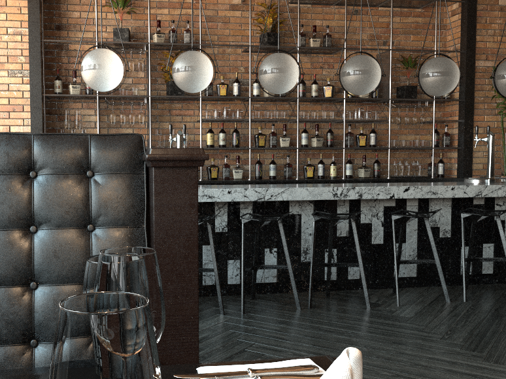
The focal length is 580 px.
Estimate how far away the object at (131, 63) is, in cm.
650.5
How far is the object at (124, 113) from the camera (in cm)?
636.7
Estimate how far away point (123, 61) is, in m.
6.443
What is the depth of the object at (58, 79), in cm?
635.2
